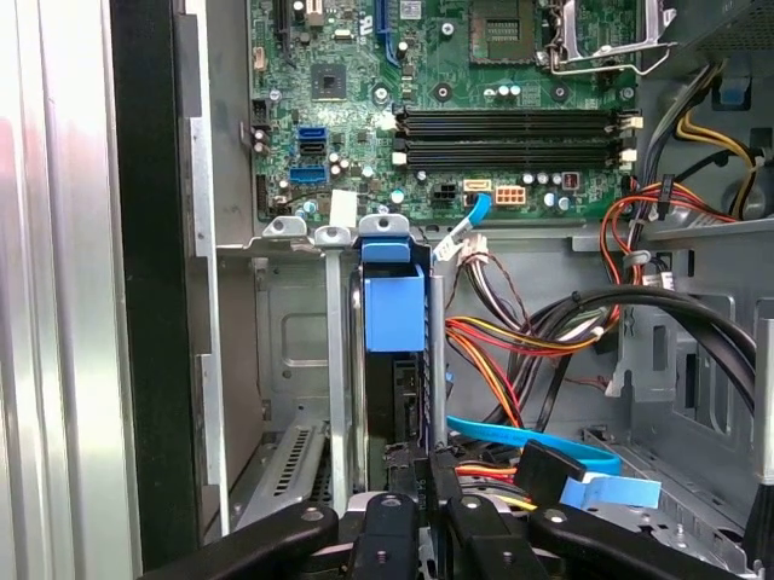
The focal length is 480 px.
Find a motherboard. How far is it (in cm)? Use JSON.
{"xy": [417, 108], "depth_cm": 30.3}
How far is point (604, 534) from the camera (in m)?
0.098
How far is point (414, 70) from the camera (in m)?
0.301
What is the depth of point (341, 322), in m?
0.171
